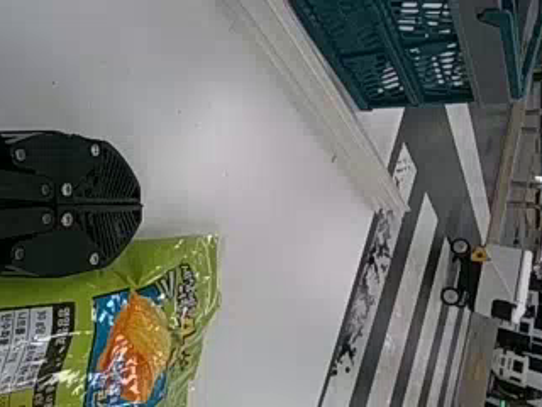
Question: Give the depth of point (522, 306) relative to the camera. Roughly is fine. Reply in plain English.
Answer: As far as I can tell, point (522, 306) is 144 in from the camera.

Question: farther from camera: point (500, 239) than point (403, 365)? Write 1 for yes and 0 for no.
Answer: 1

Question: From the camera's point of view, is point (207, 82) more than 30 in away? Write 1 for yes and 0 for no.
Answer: 0

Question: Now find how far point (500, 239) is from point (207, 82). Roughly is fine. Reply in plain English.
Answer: The estimated distance from point (500, 239) to point (207, 82) is 286 in.

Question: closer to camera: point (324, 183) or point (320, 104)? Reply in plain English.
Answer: Comparing point (324, 183) and point (320, 104), the smaller distance from the camera belongs to point (320, 104).

